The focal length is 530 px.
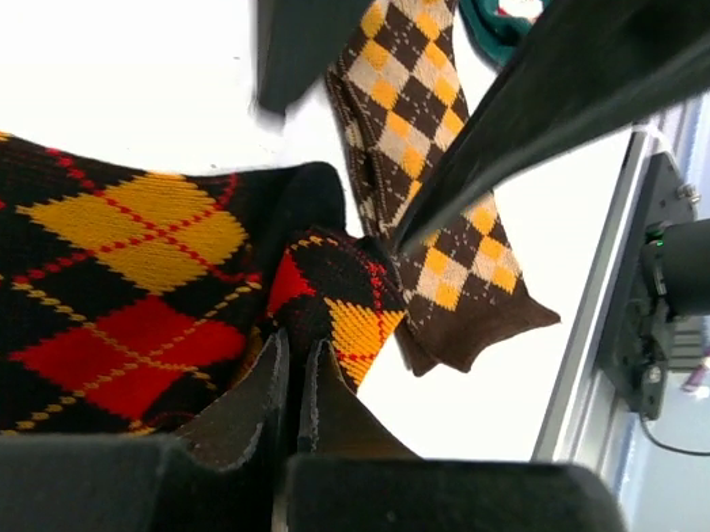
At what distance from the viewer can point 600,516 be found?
0.104 feet

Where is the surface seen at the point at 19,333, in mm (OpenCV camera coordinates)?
(-79, 16, 120)

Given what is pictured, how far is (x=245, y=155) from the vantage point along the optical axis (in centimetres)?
17.9

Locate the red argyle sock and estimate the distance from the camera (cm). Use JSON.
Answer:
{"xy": [98, 270], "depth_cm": 13.4}

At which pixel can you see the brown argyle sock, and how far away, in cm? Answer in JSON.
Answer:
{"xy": [469, 259], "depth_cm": 23.6}

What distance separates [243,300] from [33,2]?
3.90 inches

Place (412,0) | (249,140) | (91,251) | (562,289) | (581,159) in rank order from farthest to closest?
(581,159) > (562,289) > (412,0) > (249,140) > (91,251)

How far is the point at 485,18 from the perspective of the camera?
0.889 feet

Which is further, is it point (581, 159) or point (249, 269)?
point (581, 159)

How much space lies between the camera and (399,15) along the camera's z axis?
228 mm

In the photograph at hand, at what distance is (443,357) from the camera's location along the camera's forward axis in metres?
0.204

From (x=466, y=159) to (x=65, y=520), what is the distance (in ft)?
0.288

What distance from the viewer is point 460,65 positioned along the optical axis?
0.269 meters

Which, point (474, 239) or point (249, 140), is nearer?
point (249, 140)

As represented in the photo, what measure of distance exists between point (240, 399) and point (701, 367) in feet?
1.417

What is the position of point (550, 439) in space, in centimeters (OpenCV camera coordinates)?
(10.0, 8.9, 27.3)

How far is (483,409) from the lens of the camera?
0.243 meters

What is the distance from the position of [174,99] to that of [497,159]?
0.365 feet

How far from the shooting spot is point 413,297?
0.208m
